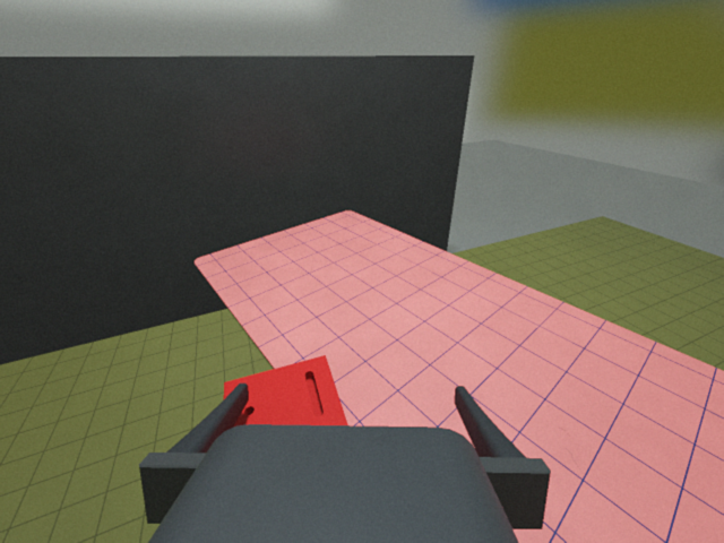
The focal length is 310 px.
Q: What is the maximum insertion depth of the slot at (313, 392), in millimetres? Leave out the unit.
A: 6
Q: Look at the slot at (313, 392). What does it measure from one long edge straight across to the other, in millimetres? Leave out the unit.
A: 5
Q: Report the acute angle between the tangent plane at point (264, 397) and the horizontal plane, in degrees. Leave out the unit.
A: 0
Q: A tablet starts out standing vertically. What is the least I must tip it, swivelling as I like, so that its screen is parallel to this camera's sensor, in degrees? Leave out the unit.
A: 32
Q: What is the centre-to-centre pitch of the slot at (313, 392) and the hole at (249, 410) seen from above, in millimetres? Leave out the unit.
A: 34
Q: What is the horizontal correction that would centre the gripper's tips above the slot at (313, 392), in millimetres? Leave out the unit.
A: 24
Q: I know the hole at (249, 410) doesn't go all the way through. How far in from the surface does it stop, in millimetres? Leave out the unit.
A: 6
